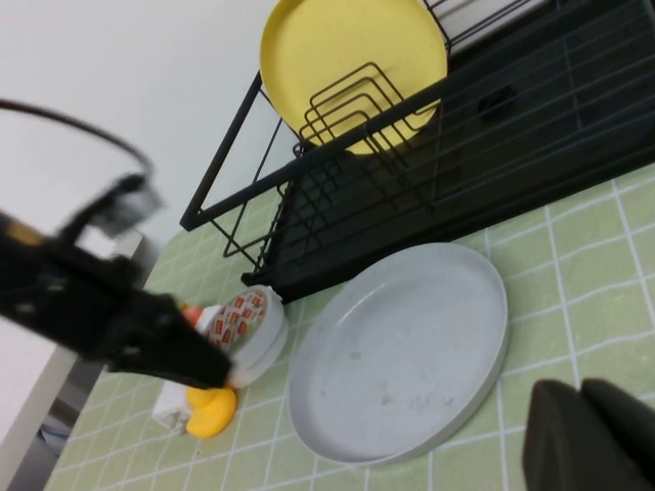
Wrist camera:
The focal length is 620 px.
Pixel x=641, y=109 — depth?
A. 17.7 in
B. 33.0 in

A. 17.7 in

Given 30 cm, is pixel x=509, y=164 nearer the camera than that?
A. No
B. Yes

A. No

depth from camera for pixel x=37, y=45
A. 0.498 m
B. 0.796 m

B. 0.796 m

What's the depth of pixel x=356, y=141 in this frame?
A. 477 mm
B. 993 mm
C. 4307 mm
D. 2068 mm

A. 477 mm

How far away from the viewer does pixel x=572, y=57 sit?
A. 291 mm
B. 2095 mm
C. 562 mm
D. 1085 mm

C. 562 mm

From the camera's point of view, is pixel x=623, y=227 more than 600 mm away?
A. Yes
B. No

B. No

